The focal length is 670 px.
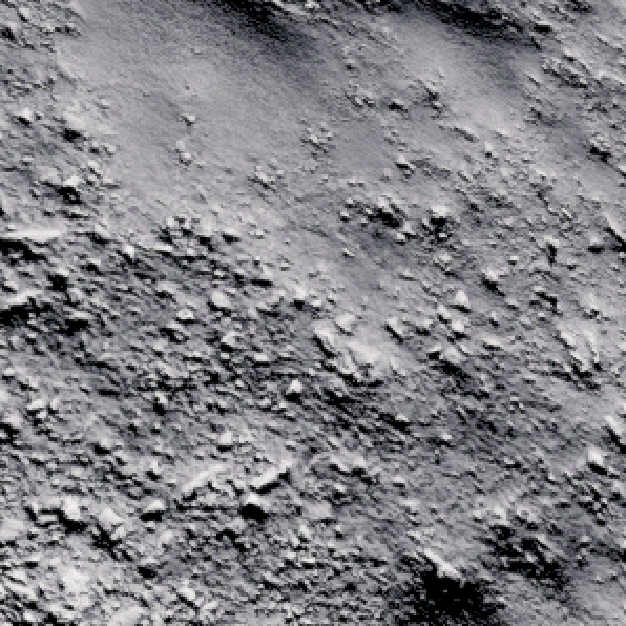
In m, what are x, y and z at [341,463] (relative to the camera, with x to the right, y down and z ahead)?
(0.07, 0.48, 2.36)

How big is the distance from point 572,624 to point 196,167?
2011mm

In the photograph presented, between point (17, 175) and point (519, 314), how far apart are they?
83.3 inches

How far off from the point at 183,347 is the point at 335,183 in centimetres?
106

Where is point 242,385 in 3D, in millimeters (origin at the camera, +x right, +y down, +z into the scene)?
(-252, 236, 2298)

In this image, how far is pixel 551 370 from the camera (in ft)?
9.84

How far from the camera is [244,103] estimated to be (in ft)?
9.29

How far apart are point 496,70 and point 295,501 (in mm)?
2703

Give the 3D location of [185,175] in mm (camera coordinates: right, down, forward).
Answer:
(-500, -537, 2530)

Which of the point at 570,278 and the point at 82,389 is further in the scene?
the point at 570,278

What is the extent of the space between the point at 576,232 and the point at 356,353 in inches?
59.4

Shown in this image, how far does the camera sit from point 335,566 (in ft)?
7.21

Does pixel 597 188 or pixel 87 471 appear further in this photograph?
pixel 597 188

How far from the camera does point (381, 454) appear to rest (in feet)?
8.02

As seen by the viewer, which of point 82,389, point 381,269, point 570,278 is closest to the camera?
point 82,389

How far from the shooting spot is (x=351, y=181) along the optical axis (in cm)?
294

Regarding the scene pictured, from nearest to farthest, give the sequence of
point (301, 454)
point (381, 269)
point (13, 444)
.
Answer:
point (13, 444), point (301, 454), point (381, 269)

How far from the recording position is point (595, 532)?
2735 millimetres

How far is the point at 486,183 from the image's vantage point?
3.34m

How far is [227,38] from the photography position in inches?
116

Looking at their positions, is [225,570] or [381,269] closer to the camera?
[225,570]

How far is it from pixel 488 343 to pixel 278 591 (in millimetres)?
1336

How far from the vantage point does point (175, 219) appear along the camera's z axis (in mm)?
2428
